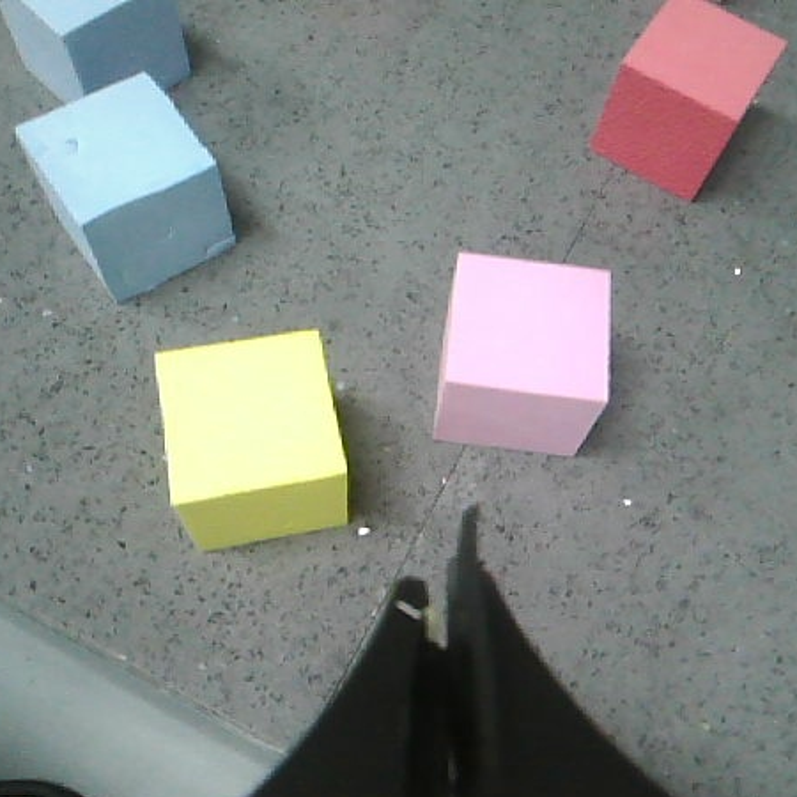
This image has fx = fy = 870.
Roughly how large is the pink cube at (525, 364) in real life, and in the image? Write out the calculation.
True size ≈ 7.9 cm
Endpoints: (516, 449), (538, 263)
Size in the image = √((538 - 516)² + (449 - 263)²) = 187 px
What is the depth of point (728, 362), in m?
0.410
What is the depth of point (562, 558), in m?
0.362
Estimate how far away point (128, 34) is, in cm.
40.5
